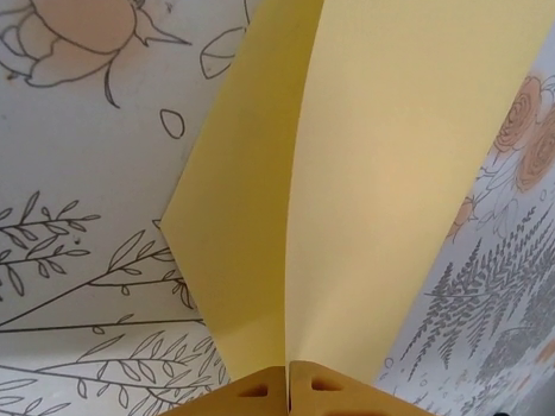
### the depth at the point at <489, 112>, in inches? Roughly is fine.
5 in.

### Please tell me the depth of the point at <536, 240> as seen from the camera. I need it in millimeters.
243 mm.

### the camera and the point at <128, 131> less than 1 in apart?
Nope.

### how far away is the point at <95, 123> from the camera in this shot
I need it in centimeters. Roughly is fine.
7 cm.

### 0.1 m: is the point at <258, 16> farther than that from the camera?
Nope.

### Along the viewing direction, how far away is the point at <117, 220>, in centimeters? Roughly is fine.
8 cm.

